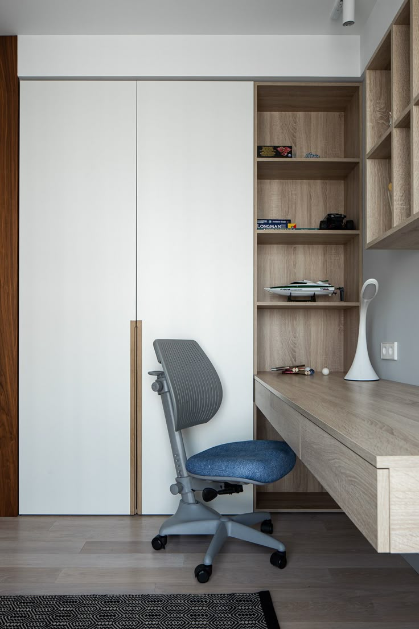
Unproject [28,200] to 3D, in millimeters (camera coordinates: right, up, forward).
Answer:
(-1003, 628, 2729)

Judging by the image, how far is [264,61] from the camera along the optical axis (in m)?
2.72

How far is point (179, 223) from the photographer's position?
2.74m

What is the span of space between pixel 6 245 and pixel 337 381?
1.89 meters

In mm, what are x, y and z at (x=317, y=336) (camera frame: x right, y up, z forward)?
(657, -133, 3002)

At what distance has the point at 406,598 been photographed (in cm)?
182

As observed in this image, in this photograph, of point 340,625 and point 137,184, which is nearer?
point 340,625

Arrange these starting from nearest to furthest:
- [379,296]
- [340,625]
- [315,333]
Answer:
[340,625] → [379,296] → [315,333]

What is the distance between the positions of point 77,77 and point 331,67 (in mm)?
1405

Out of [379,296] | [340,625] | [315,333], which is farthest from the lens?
[315,333]

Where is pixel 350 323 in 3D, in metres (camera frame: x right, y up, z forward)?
(0.83, -0.05, 2.89)

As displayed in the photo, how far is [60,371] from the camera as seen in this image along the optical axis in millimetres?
2707

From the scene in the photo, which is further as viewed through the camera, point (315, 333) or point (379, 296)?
point (315, 333)

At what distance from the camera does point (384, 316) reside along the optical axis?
2.42 metres

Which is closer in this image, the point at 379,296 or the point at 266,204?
the point at 379,296

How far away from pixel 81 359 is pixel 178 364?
0.67 metres

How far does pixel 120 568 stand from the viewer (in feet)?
6.72

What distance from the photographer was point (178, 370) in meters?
2.31

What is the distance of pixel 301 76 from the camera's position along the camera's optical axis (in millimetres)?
2713

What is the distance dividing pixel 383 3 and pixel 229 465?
2.24 metres

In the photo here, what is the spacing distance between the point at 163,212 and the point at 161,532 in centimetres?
164

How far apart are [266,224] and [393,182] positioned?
1169 millimetres

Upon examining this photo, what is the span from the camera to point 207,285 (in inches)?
107
